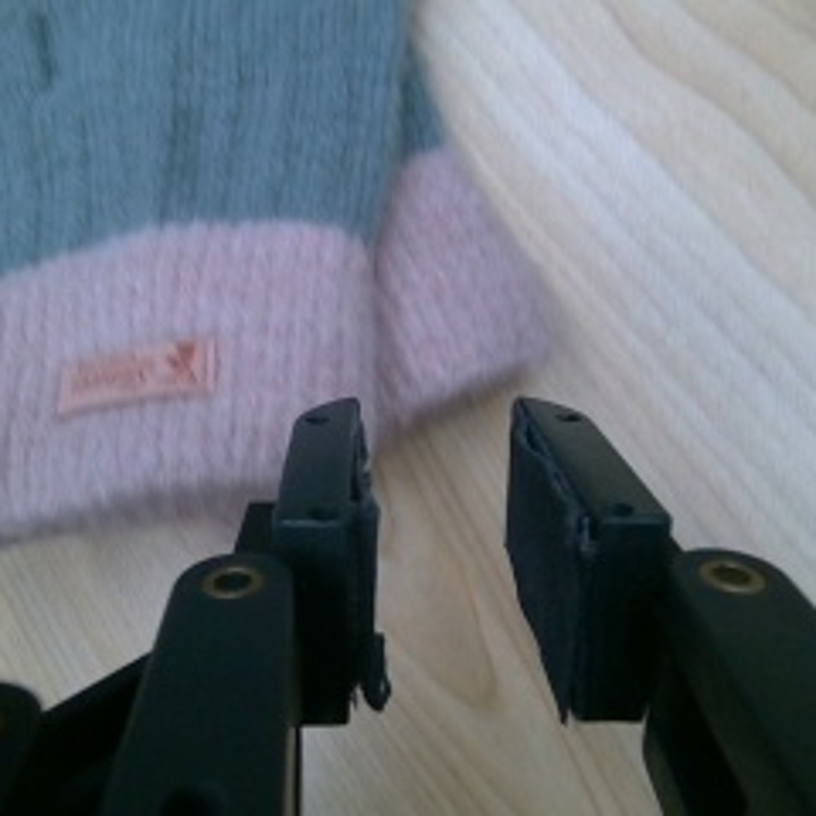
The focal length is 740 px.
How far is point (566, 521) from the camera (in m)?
0.08
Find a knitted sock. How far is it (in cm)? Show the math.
Pixel: (460, 321)
Edges: (379, 244), (511, 244)
Size in the image = 511 - 379 = 132 px
Actual size ≈ 2.9 cm
Depth = focal length * actual size / size in the image = 740 * 2.9 / 132 = 16.3 cm
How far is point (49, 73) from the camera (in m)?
0.16
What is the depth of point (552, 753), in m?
0.14
